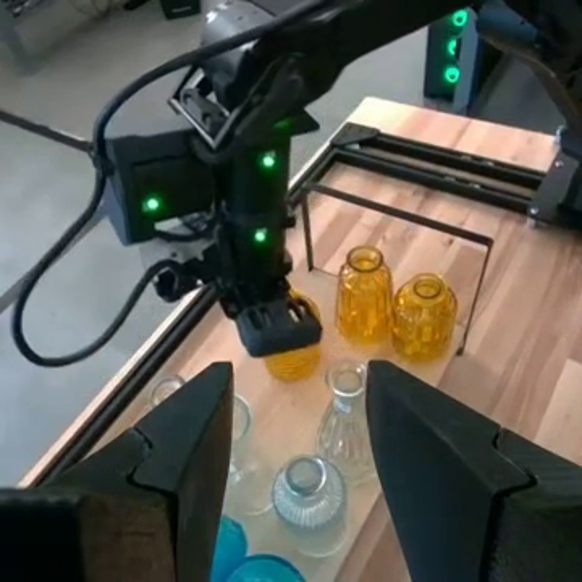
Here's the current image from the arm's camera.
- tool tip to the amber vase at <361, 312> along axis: 40.8 cm
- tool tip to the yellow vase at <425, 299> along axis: 36.9 cm
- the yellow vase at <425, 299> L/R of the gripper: Right
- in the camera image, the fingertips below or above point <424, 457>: Above
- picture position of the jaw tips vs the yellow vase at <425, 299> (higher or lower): Lower
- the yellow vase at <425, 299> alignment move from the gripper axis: Right by 14.7 cm and down by 11.8 cm
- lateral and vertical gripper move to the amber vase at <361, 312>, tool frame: Right by 9.5 cm and down by 14.7 cm
